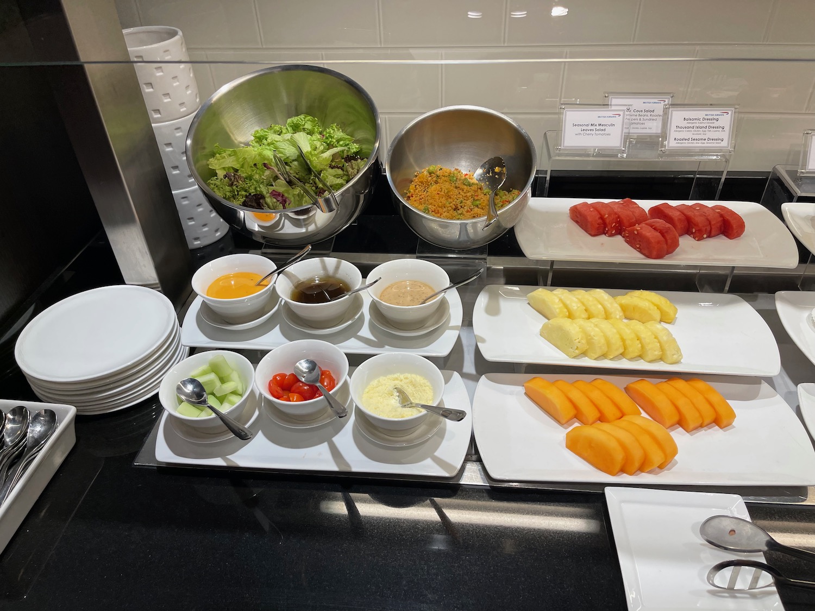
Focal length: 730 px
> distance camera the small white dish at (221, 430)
~92.2 centimeters.
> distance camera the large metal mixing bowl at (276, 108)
~112.3 centimeters.
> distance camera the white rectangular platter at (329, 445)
~91.0 centimeters.
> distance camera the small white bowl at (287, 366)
~94.0 centimeters.
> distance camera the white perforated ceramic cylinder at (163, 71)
~105.2 centimeters.
